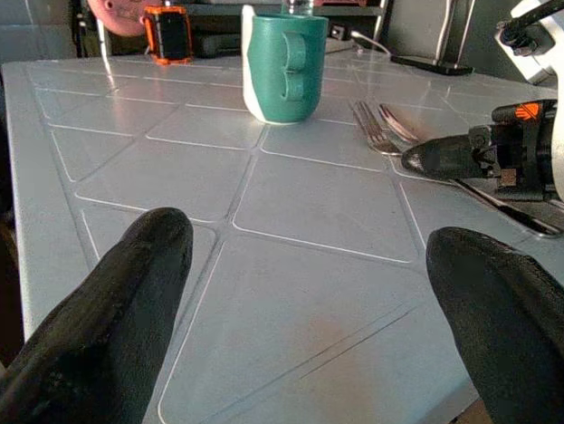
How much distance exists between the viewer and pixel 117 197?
0.228 metres

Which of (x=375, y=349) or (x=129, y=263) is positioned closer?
(x=129, y=263)

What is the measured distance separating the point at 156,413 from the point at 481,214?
20.8 cm

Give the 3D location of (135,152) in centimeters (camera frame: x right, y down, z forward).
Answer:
(-11.6, -4.7, 29.1)

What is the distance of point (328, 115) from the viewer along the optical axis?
39.0 cm

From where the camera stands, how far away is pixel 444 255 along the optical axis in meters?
0.093

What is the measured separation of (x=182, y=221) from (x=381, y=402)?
0.088 metres

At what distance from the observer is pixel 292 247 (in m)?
0.191

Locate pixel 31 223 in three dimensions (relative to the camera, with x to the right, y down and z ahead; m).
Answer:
(-0.139, 0.006, 0.203)

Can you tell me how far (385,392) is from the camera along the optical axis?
12.4 centimetres

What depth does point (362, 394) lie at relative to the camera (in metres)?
0.123

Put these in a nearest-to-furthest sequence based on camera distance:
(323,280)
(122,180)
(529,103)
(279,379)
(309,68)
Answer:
(279,379)
(323,280)
(529,103)
(122,180)
(309,68)

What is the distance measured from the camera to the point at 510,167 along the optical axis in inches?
8.52

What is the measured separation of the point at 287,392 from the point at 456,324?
6.4 cm

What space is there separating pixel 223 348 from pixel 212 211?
0.098m

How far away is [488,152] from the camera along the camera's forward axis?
22.0cm

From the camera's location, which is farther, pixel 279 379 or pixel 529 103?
pixel 529 103

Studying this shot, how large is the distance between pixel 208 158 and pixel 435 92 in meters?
0.378

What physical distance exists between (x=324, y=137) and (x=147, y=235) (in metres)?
0.269

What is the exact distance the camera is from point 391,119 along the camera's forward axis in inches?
13.22

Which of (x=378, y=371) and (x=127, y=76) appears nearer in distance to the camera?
(x=378, y=371)

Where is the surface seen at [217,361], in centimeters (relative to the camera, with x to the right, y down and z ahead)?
(-2.3, 5.4, 13.2)

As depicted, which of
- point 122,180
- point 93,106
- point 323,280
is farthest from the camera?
point 93,106
